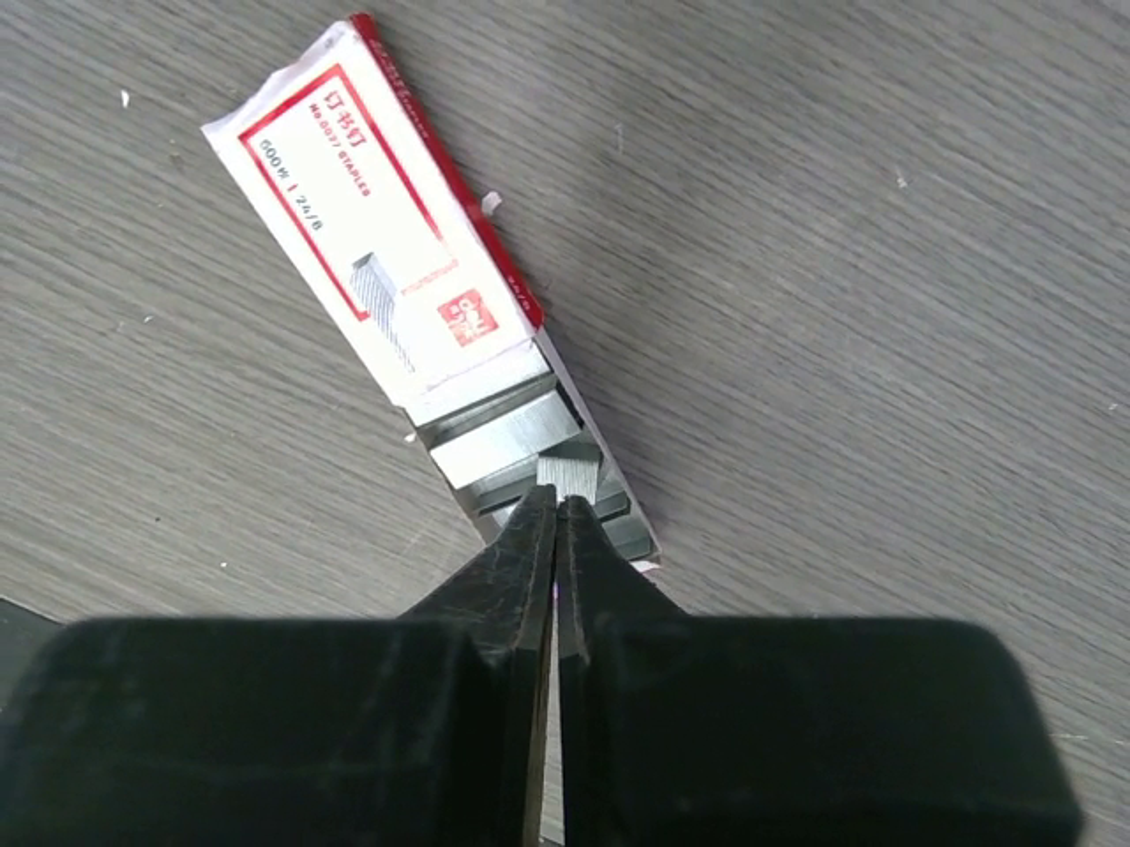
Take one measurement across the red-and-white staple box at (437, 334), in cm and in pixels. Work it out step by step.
True size ≈ 4.0 cm
Opposite edges: (375, 378), (521, 276)
Size in the image = √((521 - 375)² + (378 - 276)²) = 178 px
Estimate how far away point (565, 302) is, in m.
0.153
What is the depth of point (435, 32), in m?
0.132
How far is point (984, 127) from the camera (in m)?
0.127
